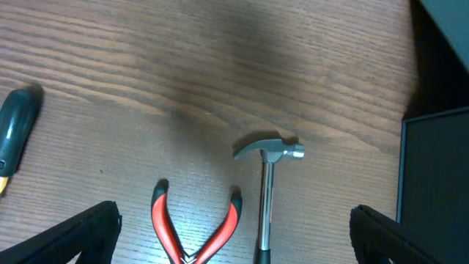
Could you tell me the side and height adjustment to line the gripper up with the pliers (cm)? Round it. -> 6 centimetres to the left and 10 centimetres down should do it.
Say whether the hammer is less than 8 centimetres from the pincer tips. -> No
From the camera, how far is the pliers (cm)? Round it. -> Estimated at 21 centimetres.
